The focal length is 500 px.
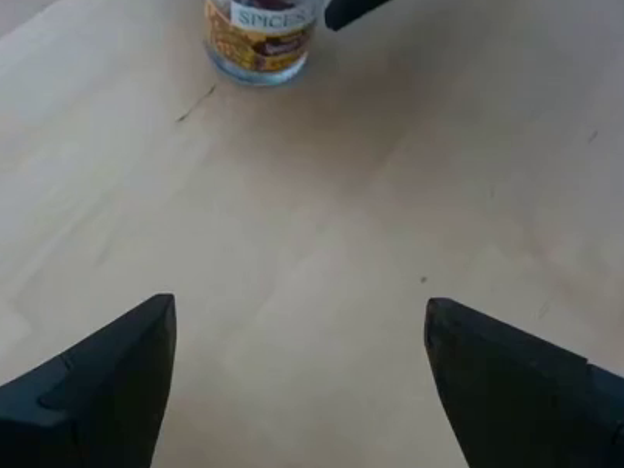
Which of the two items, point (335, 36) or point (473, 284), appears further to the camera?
point (335, 36)

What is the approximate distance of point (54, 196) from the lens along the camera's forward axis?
15.5cm

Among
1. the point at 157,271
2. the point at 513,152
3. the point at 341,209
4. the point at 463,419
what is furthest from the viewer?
the point at 513,152

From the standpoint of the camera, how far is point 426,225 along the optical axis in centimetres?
18.3

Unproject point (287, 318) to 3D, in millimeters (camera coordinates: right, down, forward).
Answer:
(-8, 26, 158)

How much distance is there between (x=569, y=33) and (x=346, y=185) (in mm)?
138

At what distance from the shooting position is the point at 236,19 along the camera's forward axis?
0.161 meters

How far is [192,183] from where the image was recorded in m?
0.168

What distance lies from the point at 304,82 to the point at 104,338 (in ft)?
0.472

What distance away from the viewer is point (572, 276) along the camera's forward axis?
0.617 ft

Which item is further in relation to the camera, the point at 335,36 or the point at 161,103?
the point at 335,36

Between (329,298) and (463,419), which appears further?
(329,298)

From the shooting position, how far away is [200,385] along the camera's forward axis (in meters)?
0.144

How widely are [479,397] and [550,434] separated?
0.017m

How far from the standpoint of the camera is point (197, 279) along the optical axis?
15.6 cm

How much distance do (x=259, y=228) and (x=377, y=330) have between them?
1.97 inches

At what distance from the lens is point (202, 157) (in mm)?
173

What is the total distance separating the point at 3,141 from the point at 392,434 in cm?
15.7

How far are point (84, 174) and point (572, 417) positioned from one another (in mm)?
149

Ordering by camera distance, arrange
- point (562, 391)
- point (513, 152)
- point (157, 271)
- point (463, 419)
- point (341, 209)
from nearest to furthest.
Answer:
point (562, 391) → point (463, 419) → point (157, 271) → point (341, 209) → point (513, 152)

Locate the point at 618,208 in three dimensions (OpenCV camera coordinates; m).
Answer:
(0.114, -0.010, 0.205)

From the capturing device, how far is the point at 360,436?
0.490 ft

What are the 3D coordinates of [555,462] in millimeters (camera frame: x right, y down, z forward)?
(32, 31, 72)
